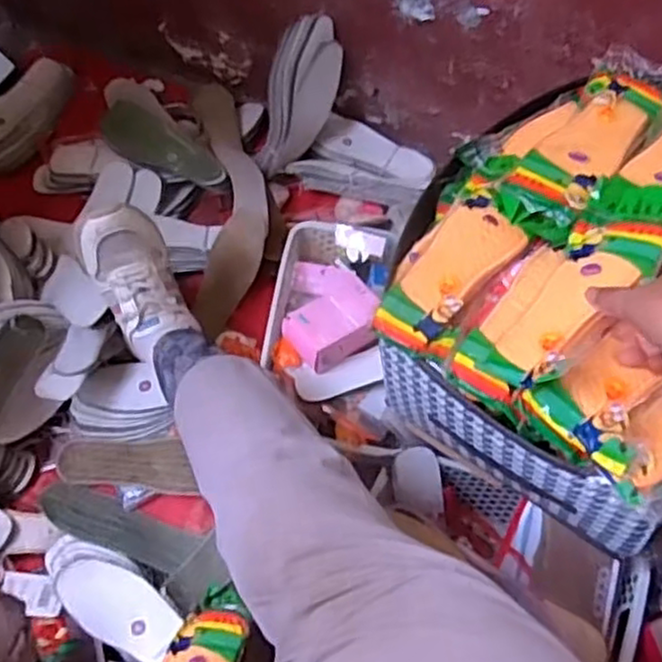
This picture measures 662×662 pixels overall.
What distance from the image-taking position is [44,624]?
77.6 cm

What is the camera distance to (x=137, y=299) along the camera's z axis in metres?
0.813

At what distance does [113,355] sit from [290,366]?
254 millimetres

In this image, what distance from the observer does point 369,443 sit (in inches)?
31.97

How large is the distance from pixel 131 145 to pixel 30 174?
19.2 cm

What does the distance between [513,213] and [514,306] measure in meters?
0.086

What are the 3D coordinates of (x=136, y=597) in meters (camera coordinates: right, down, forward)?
(-0.206, 0.282, 0.762)

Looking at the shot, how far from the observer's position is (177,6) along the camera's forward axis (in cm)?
108.7

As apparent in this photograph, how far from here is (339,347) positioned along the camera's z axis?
2.695ft

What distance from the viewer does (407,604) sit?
18.55 inches

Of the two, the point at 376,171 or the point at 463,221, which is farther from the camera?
the point at 376,171

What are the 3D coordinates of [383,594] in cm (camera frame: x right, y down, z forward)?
(3.6, 17.7, 47.8)

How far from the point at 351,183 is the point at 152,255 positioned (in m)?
0.347

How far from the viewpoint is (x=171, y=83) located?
3.936ft

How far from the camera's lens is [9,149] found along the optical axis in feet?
3.639

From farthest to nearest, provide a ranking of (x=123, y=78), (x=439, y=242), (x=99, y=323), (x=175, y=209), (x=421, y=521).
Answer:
(x=123, y=78)
(x=175, y=209)
(x=99, y=323)
(x=421, y=521)
(x=439, y=242)

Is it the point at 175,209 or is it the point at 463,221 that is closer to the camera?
the point at 463,221

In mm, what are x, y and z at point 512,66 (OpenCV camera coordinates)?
(246, -359, 943)

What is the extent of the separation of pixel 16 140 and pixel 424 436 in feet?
2.631

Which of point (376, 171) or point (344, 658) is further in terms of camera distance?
point (376, 171)

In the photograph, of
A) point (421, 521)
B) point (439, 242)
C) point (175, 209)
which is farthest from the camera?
point (175, 209)

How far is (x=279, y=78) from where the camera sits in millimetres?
1001

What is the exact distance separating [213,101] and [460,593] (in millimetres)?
897
